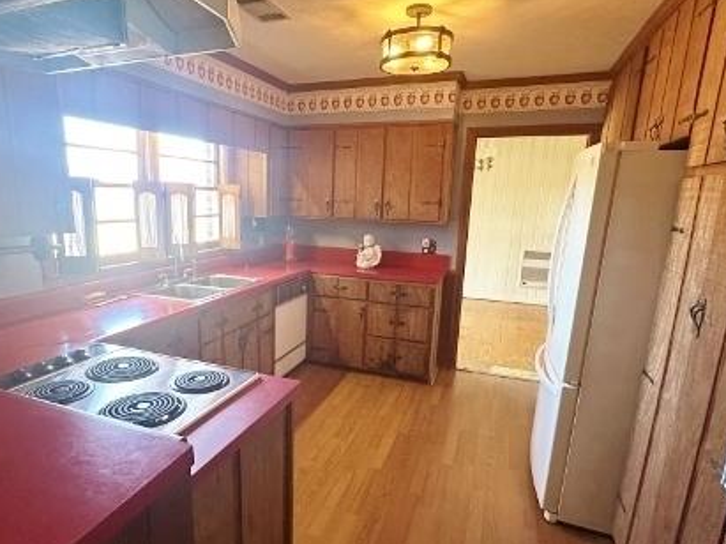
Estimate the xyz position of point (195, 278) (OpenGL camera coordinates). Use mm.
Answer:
(-1198, -52, -3019)

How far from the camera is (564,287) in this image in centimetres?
221

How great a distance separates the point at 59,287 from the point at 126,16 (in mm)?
1622

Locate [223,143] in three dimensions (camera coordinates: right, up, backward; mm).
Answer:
(-1041, 925, -3221)

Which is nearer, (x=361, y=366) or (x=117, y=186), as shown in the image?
(x=117, y=186)

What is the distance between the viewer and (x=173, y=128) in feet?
8.96

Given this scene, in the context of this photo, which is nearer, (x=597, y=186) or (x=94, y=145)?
(x=597, y=186)

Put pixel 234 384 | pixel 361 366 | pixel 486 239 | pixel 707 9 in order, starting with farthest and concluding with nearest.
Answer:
pixel 486 239 → pixel 361 366 → pixel 707 9 → pixel 234 384

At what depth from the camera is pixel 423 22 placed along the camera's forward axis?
2612 millimetres

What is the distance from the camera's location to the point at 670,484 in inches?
61.1

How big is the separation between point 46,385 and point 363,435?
6.49 ft

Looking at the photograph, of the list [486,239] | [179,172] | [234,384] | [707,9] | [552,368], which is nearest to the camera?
[234,384]

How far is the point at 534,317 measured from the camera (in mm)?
6018

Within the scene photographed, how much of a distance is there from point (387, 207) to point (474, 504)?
2429 millimetres

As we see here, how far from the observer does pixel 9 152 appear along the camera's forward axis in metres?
1.59

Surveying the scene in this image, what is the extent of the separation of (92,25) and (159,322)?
135cm

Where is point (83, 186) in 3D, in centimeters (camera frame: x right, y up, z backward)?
(-126, 38, -189)

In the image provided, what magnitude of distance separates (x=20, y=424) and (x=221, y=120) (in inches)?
108

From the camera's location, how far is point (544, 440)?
2259 mm

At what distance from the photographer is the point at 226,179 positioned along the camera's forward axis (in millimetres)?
3573

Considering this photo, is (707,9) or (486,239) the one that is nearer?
(707,9)

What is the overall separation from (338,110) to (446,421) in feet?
9.08

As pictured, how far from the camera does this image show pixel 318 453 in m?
2.58
